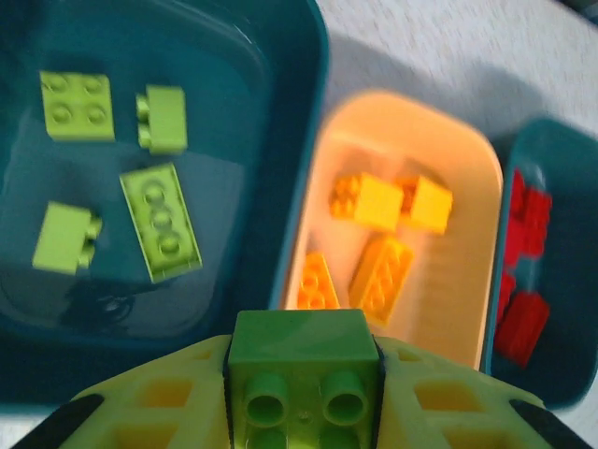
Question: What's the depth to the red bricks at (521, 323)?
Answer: From where the picture was taken, the red bricks at (521, 323) is about 35.2 centimeters away.

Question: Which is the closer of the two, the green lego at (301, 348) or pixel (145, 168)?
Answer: Looking at the green lego at (301, 348) and pixel (145, 168), what sits nearer the lens is the green lego at (301, 348).

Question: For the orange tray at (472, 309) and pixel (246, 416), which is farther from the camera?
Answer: Depth comparison of the orange tray at (472, 309) and pixel (246, 416): the farther is the orange tray at (472, 309).

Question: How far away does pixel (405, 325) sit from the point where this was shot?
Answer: From where the picture was taken, pixel (405, 325) is about 31.5 centimeters away.

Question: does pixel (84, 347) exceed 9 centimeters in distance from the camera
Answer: yes

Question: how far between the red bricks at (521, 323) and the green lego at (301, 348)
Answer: Measured point to point, the red bricks at (521, 323) and the green lego at (301, 348) are 35.8 centimeters apart.

